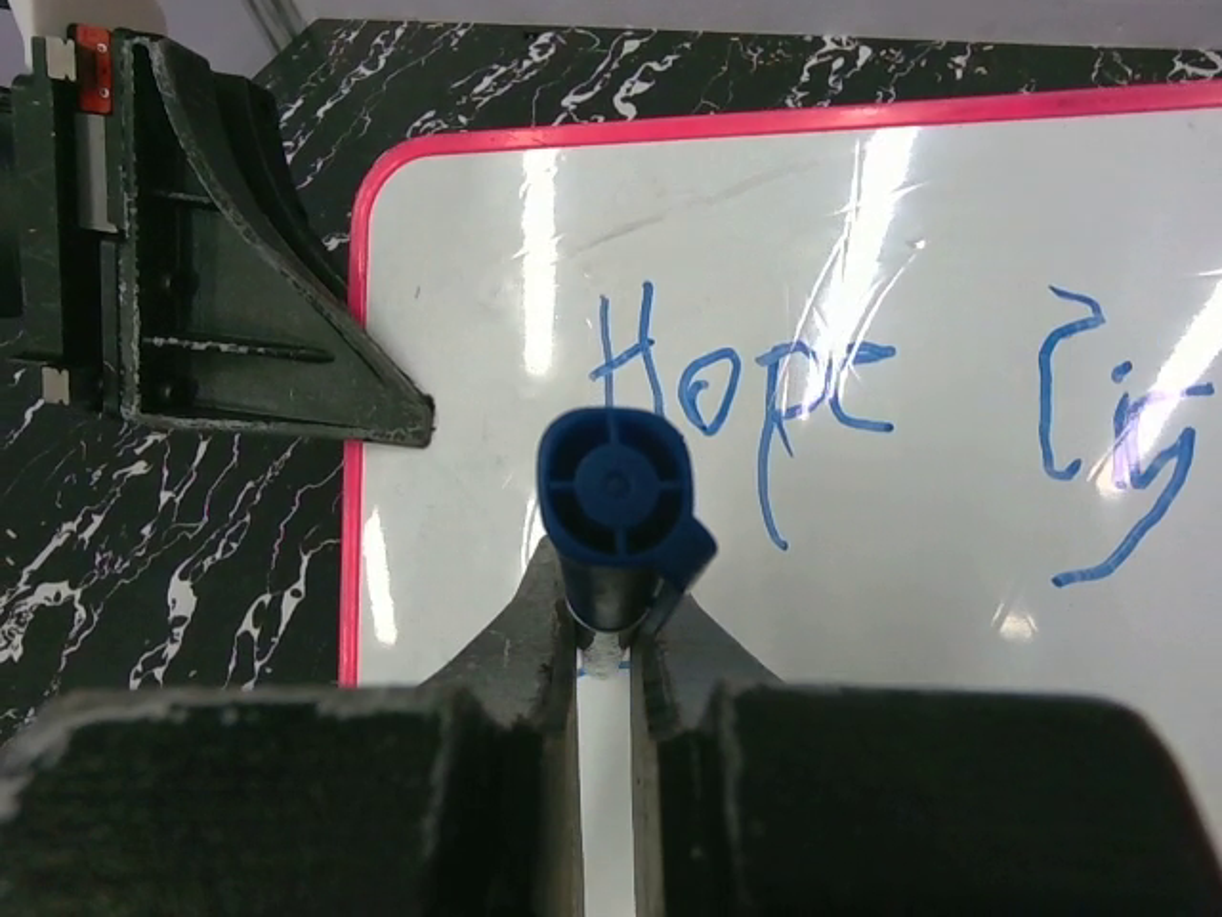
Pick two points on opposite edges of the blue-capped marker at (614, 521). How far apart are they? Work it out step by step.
True size ≈ 1.3 cm
Edge pixels: (552, 540), (691, 498)
Apparent size = √((691 − 552)² + (540 − 498)²) = 145 px
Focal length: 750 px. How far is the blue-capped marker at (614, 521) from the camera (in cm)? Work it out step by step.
Depth = focal length × true size ÷ apparent size = 750 × 1.3 ÷ 145 = 6.7 cm
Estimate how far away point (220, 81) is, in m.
0.218
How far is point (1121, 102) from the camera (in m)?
0.174
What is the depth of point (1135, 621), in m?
0.177
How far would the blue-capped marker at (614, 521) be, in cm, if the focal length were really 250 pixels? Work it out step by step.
Depth = focal length × true size ÷ apparent size = 250 × 1.3 ÷ 145 = 2.2 cm
